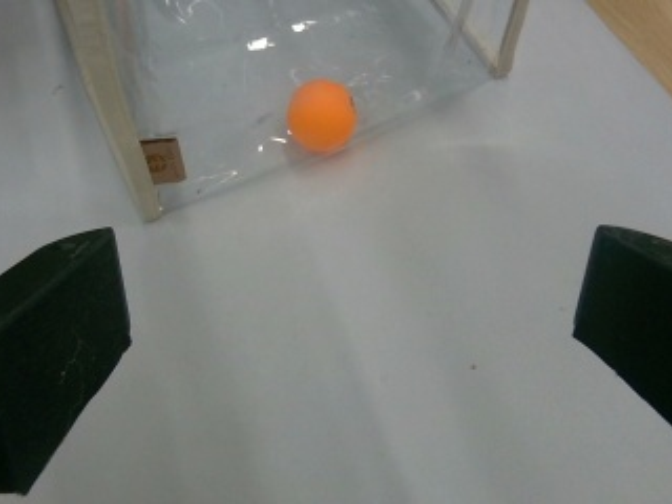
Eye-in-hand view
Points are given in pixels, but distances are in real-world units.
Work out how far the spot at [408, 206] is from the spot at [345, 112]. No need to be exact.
~6 cm

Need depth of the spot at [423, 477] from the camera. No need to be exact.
~21 cm

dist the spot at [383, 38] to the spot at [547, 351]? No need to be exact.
~22 cm

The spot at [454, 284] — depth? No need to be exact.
~25 cm

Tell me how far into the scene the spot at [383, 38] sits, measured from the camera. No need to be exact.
~31 cm

